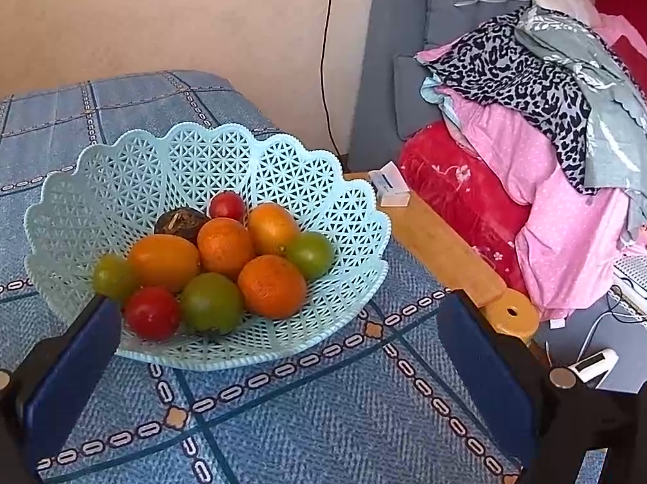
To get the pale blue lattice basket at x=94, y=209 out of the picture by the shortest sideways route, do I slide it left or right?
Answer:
Left.
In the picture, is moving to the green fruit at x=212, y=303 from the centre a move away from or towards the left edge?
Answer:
Towards.
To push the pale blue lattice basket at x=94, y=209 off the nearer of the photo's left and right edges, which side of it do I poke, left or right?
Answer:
Right.
